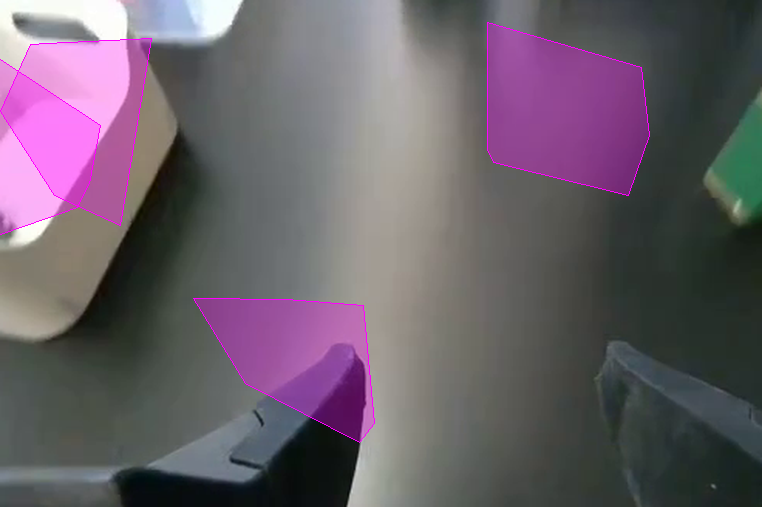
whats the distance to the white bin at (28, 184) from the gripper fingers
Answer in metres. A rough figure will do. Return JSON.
{"value_m": 0.38}

